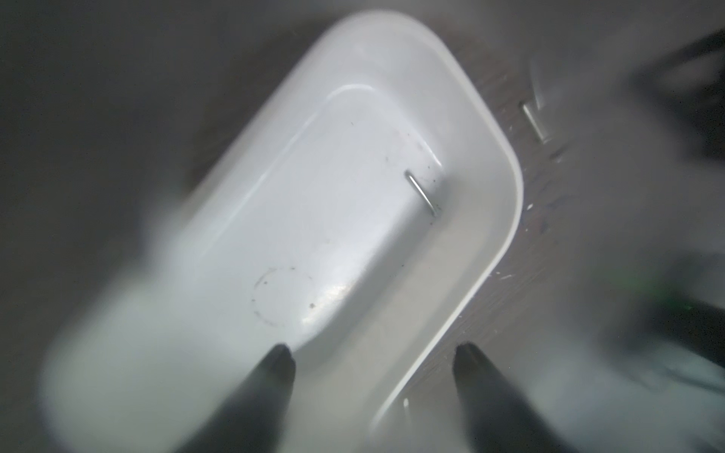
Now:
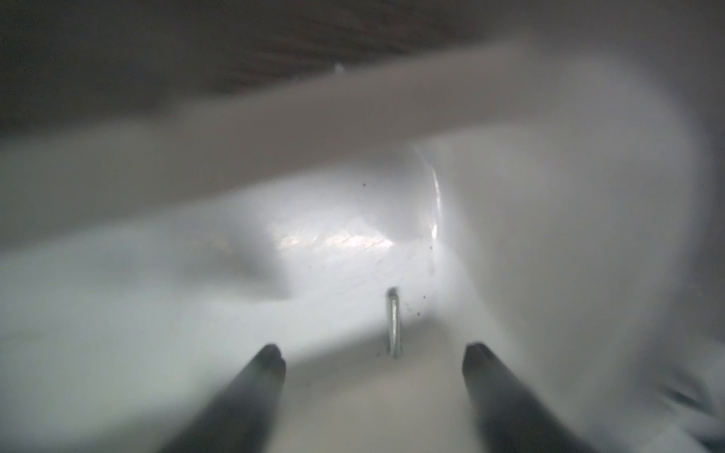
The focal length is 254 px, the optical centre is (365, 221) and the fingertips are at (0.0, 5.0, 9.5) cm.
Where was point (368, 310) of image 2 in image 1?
[402, 193]
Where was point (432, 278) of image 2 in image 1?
[424, 152]
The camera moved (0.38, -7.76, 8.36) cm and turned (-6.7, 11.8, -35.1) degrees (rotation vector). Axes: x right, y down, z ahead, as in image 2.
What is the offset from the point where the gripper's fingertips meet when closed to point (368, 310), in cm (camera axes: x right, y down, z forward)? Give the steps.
Same point in image 1: (402, 193)
Lens distortion: small
Without the rotation = (402, 193) rotated by (6.7, -11.8, 35.1) degrees = (371, 176)
Parallax in y = 176 - 310 = -134 px
Pixels from centre = 176 - 221 = -45 px
Depth = (focal length · move down - pixels from centre · move ahead) / parallax = (254 · (-7.76) - (-45) · 8.36) / (-134) = (-1971.04 - (-376.2)) / (-134) = -1594.84 / (-134) = 11.9 cm
Right of the camera ≈ 0.2 cm
Down from the camera ≈ 3.9 cm
From the fingertips = (right, down, depth) - fingertips = (0.2, 3.9, 11.9) - (0.0, 5.0, 9.5) = (0.2, -1.1, 2.4) cm
Between the fingers? no
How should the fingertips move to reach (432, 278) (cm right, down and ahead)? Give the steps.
Same point in image 1: (424, 152)
Lens distortion: small
Without the rotation = (424, 152) rotated by (6.7, -11.8, 35.1) degrees = (412, 156)
Parallax in y = 156 - 278 = -122 px
Pixels from centre = 156 - 221 = -65 px
Depth = (focal length · move down - pixels from centre · move ahead) / parallax = (254 · (-7.76) - (-65) · 8.36) / (-122) = (-1971.04 - (-543.4)) / (-122) = -1427.64 / (-122) = 11.7 cm
Right of the camera = (x - centre x) · depth / focal length = (432 - 365) · 11.7 / 254 = 3.1 cm
Down from the camera = (y - centre y) · depth / focal length = (278 - 221) · 11.7 / 254 = 2.6 cm
From the fingertips = (right, down, depth) - fingertips = (3.1, 2.6, 11.7) - (0.0, 5.0, 9.5) = (3.1, -2.4, 2.2) cm
Between the fingers? no
